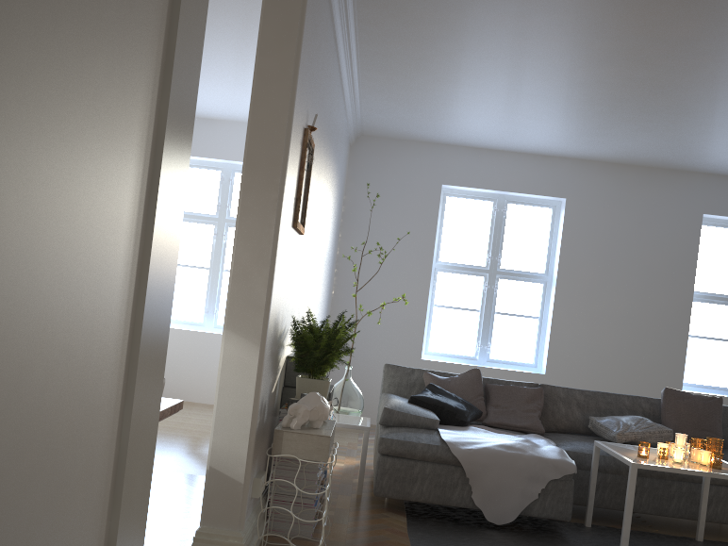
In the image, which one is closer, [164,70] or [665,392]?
[164,70]

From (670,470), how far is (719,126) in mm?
3271

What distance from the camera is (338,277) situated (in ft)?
26.8

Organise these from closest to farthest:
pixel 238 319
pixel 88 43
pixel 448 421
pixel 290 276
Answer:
pixel 88 43 → pixel 238 319 → pixel 290 276 → pixel 448 421

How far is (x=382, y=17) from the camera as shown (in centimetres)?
489

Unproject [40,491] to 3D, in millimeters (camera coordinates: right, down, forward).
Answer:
(-308, 208, 779)

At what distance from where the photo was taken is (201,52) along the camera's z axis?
3.89ft

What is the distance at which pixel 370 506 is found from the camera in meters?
4.67

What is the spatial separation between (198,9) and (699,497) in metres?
4.73

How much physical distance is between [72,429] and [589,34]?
4.50 m

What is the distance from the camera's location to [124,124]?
0.92 meters

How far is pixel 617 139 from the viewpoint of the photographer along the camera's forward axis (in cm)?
718

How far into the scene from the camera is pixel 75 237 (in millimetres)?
804

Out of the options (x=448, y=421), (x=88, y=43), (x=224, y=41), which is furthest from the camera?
(x=224, y=41)

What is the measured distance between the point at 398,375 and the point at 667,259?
362 centimetres

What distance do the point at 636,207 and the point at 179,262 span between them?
14.9 ft

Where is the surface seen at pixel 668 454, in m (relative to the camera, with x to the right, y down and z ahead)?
(1.61, 0.96, 4.44)

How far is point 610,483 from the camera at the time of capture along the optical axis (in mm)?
4979

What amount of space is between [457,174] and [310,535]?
4986 millimetres

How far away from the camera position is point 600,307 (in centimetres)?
813

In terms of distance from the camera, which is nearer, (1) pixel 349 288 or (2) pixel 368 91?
(2) pixel 368 91

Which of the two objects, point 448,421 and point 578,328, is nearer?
point 448,421

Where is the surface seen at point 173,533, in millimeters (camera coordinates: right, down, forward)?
(-859, 1170, 3692)
